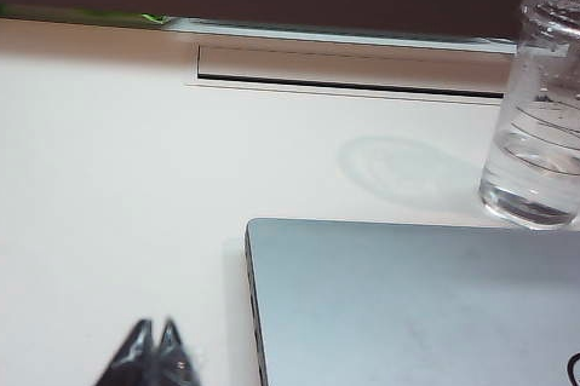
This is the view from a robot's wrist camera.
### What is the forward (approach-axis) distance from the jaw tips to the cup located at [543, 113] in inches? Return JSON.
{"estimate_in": 9.6}

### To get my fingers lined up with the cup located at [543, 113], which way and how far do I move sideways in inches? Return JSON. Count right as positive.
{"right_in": 8.5}

